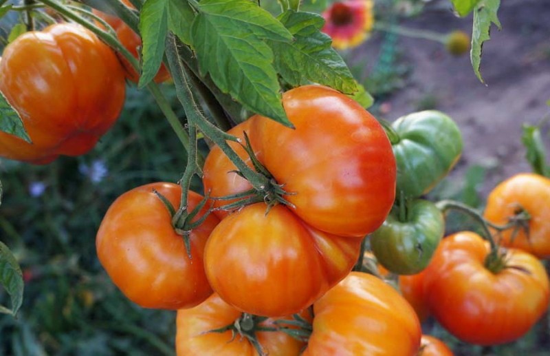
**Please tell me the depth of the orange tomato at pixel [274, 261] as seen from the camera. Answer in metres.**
0.410m

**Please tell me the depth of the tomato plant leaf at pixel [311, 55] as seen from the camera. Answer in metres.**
0.431m

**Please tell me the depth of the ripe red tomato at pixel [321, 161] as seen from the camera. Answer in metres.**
0.406m

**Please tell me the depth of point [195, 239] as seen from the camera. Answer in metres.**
0.464m

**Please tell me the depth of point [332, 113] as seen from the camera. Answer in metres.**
0.410m

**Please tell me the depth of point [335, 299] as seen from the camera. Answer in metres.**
0.502m

